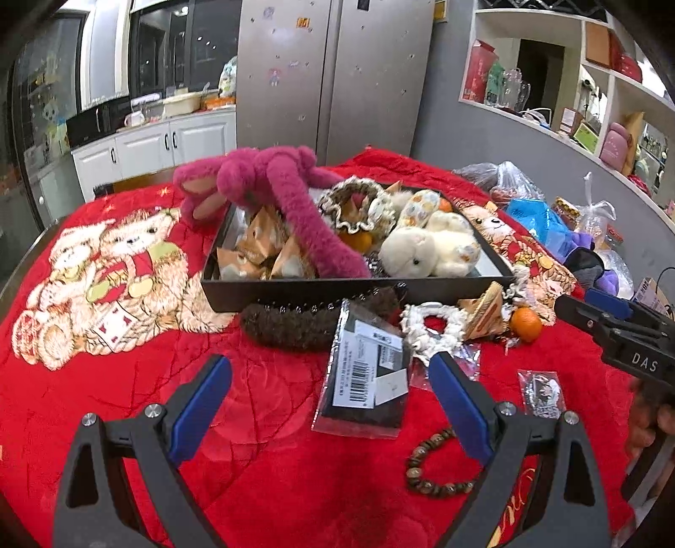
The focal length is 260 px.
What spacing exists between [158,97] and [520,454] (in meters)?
2.219

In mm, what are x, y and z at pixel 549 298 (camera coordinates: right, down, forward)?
(309, 23, 269)

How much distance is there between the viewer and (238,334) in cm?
20.2

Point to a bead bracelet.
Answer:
(438, 467)

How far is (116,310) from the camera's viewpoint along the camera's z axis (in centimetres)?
19.5

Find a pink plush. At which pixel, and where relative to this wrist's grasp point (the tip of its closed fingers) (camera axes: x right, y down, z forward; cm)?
(304, 211), offset (-2.0, -8.9, 6.2)

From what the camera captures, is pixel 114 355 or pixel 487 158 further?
pixel 487 158

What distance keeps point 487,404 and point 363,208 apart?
21.8 centimetres

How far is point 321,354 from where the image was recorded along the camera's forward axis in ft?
0.642

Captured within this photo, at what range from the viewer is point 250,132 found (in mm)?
1011

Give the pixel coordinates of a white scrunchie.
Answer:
(433, 325)

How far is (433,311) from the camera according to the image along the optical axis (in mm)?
226

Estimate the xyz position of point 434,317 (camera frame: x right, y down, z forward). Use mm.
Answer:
(97, 33, 230)

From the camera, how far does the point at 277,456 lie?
0.135m

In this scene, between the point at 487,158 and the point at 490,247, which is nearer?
the point at 490,247

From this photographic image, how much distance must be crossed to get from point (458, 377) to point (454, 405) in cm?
1.1

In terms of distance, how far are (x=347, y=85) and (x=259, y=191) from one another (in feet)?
3.568

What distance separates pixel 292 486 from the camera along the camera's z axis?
122 mm

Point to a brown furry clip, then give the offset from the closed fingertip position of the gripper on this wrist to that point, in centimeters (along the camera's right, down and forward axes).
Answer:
(304, 325), offset (-1.9, -0.4, 5.3)

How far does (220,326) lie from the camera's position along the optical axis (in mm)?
205

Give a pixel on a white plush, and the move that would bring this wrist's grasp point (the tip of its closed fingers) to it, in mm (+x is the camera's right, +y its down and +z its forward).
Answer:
(425, 253), offset (84, -60, 88)

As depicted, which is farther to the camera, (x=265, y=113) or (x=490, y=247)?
(x=265, y=113)

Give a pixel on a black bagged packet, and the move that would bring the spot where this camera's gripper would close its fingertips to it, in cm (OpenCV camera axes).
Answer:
(367, 375), offset (2.2, 2.2, 1.8)
